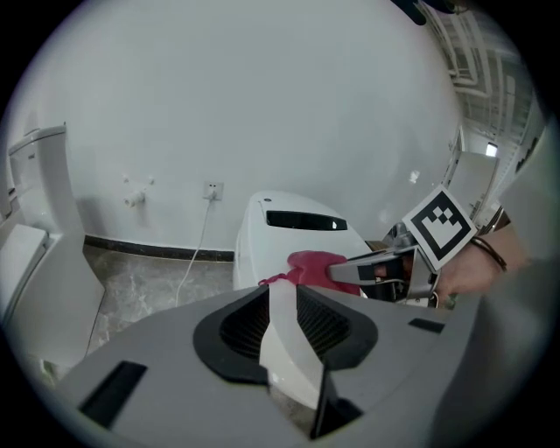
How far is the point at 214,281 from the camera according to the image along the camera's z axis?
2.056ft

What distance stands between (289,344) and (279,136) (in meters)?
0.61

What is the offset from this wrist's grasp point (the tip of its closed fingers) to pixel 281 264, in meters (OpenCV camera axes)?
(-0.005, 0.021, 0.122)

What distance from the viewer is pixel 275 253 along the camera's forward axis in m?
0.25

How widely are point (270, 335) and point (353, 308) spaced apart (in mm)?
148

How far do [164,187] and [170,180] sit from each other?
0.04 metres

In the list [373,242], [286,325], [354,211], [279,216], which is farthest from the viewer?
[373,242]

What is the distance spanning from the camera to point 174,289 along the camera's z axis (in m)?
0.51

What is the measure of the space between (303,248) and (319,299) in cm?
20.4

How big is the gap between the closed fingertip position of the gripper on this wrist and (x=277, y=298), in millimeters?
95

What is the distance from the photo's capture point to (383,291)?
15.2cm

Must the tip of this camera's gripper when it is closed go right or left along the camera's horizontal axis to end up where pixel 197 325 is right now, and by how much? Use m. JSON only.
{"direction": "left", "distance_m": 0.049}

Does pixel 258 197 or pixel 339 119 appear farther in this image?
pixel 339 119

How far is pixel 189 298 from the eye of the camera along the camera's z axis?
502 millimetres

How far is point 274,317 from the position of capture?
160 mm

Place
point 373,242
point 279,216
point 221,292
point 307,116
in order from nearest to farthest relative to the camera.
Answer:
point 279,216 < point 307,116 < point 221,292 < point 373,242

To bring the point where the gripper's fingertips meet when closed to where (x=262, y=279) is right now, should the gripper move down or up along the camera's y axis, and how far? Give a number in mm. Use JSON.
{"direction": "down", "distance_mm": 36}

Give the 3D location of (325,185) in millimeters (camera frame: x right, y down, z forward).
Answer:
(244, -199, 663)

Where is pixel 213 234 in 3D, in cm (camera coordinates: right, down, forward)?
(-33.6, 5.4, 63.2)

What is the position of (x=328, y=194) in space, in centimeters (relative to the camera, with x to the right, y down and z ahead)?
(27.0, -16.0, 69.8)

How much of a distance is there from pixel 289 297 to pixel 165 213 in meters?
0.64

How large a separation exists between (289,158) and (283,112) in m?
0.19

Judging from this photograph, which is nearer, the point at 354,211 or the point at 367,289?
the point at 367,289

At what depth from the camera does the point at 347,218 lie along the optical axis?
85.4 cm

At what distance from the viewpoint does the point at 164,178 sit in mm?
423

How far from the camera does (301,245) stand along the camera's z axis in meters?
0.29

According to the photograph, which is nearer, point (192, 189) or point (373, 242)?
point (192, 189)
